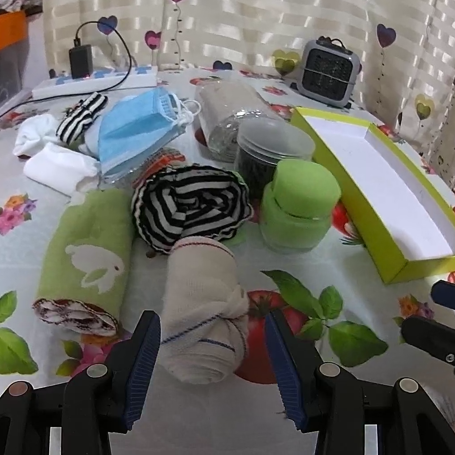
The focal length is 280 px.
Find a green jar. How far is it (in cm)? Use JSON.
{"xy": [298, 208], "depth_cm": 18.0}
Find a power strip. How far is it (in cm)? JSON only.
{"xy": [95, 76], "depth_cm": 42.4}
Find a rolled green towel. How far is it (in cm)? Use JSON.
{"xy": [88, 260], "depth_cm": 16.0}
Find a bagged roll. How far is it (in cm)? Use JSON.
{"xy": [233, 117], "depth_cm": 24.4}
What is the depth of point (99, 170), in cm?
23.1
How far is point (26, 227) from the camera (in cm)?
21.0
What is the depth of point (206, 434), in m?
0.127
